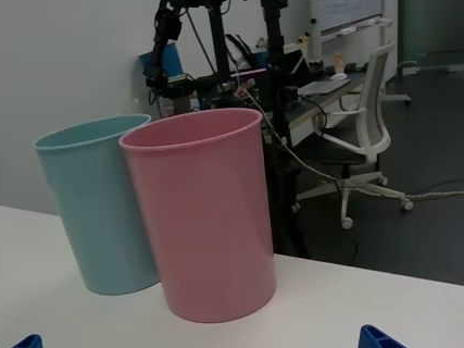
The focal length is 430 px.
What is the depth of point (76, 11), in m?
1.799
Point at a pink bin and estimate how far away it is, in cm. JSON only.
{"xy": [202, 198], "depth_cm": 43.8}
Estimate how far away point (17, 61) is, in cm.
162.1
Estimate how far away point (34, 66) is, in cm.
167.8
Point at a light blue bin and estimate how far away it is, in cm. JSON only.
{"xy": [91, 186], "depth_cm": 53.5}
